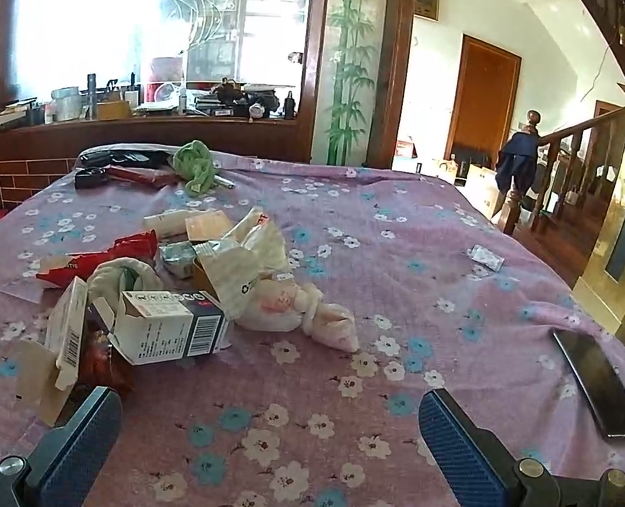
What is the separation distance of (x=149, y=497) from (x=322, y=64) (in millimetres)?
1161

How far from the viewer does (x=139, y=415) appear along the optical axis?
196mm

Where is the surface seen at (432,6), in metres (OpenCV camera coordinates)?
(1.653, -3.237, 3.653)

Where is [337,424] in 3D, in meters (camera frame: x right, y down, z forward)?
(0.019, 0.113, 0.220)

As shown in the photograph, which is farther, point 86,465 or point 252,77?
point 252,77

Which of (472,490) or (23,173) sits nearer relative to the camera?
(472,490)

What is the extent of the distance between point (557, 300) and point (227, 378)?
1.429ft

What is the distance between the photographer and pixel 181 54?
3.200ft

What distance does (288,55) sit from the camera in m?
1.03

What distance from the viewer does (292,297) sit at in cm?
27.2

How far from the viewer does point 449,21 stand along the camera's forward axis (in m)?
3.75

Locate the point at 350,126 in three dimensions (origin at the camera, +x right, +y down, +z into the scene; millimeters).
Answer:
(132, -426, 1140)

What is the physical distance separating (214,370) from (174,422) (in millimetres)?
55

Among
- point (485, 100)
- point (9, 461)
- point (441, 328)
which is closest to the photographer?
point (9, 461)

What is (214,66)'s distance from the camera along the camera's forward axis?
1009 millimetres

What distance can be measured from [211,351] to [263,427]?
73mm

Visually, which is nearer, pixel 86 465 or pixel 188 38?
pixel 86 465

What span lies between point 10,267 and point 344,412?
39.6 centimetres

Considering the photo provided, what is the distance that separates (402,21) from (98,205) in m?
0.97

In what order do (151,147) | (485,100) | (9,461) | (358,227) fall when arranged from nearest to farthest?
(9,461), (358,227), (151,147), (485,100)

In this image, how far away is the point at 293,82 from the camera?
3.499 feet

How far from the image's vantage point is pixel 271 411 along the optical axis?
0.22m

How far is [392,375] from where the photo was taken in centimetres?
26.9
